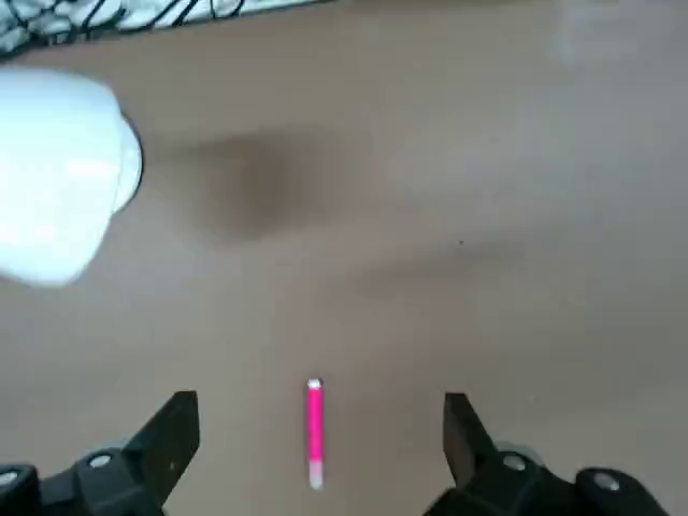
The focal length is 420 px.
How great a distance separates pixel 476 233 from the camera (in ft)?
1.66

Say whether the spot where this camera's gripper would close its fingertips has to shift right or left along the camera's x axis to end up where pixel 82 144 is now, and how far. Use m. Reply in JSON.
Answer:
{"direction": "left", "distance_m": 0.111}

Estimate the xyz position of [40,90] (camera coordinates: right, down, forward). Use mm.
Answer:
(-141, -80, 191)

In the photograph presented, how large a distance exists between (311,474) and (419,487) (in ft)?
0.46

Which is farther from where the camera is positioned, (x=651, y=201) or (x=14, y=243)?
(x=651, y=201)

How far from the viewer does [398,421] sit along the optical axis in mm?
514

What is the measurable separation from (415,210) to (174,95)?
30.0 centimetres

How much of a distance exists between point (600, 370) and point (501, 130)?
0.34 meters

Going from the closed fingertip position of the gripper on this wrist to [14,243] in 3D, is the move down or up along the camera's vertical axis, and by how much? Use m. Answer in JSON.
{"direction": "up", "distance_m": 0.060}

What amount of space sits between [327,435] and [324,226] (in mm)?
253

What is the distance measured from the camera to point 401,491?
522 mm

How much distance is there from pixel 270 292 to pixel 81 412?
25.6 centimetres

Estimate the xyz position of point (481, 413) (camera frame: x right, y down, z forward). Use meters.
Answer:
(0.171, 0.189, 0.526)

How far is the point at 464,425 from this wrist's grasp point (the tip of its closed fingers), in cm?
5.9

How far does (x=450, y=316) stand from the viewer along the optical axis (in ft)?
1.68

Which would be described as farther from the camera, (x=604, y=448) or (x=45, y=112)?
(x=604, y=448)

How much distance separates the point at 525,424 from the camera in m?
0.53

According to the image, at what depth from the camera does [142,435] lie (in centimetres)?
11.0

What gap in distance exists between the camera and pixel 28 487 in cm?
9.2

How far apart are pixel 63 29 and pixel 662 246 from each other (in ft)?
2.46

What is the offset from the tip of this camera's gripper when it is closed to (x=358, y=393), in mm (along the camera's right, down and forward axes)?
(23, 107, 350)

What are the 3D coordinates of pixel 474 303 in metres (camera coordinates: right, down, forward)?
(0.158, 0.049, 0.513)

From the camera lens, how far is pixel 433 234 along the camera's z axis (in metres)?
0.50

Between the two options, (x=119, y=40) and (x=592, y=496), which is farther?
(x=119, y=40)

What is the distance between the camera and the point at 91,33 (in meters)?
0.44

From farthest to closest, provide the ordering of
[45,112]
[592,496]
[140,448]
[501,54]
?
[501,54] > [45,112] > [140,448] > [592,496]

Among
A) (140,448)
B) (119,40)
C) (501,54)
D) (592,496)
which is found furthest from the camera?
(501,54)
